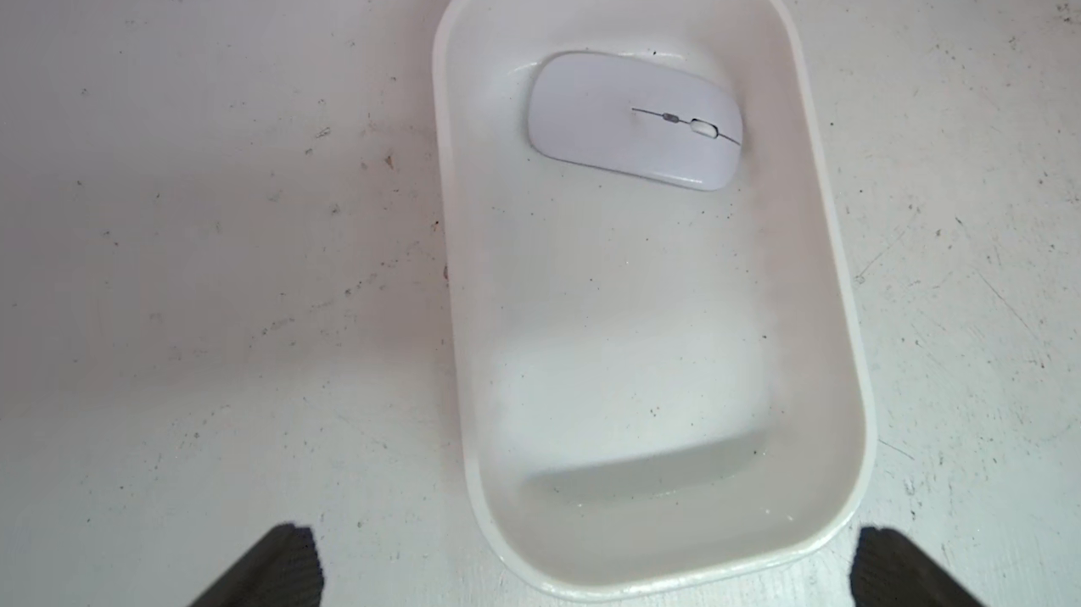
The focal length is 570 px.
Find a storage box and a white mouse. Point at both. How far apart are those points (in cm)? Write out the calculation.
Storage box: pixel (632, 339), depth ≈ 28.4 cm
White mouse: pixel (637, 121), depth ≈ 28.0 cm
Offset in the image plane ≈ 10.1 cm
Depth offset = 28.4 - 28.0 = 0.4 cm
Straight-line distance = sqrt(offset in the image plane^2 + depth offset^2) = sqrt(10.1^2 + 0.4^2) = 10.1 cm
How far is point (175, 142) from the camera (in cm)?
27.9
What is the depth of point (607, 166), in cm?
28.2
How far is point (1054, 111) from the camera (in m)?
0.344
